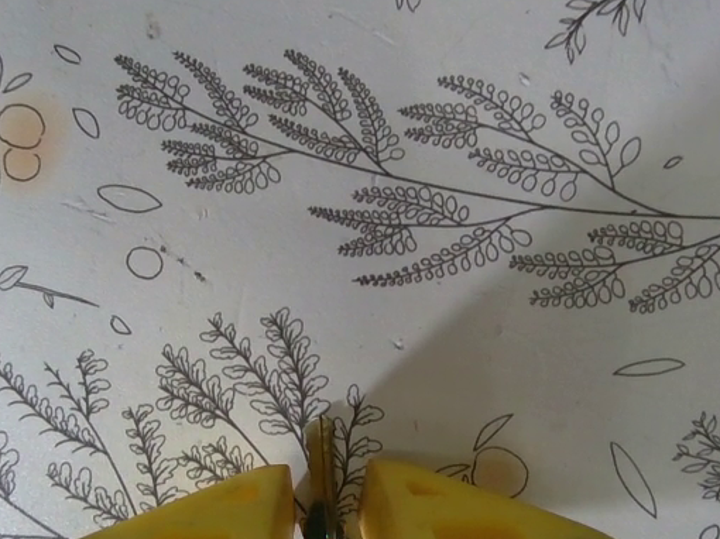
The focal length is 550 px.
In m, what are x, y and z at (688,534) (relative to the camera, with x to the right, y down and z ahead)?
(0.054, 0.043, 0.091)

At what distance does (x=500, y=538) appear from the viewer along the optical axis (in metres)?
0.07

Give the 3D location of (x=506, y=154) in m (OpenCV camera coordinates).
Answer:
(0.024, -0.019, 0.091)

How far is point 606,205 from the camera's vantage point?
9.1cm

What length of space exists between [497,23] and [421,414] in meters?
0.07

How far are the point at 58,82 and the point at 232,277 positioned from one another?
4.5 centimetres

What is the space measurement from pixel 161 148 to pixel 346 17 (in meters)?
0.04

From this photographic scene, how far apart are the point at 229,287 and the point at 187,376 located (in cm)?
1.7

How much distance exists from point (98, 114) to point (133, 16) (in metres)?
0.02

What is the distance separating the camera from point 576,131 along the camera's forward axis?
91mm

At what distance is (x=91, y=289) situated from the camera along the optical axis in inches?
3.63

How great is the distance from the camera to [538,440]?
0.09 metres

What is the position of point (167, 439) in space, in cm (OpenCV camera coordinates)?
(-3.3, 2.9, 9.2)

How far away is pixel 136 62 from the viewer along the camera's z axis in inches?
3.61

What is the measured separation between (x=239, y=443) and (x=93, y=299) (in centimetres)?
3.5

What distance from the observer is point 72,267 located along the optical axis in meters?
0.09

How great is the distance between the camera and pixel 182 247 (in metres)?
0.09

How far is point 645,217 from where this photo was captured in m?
0.09
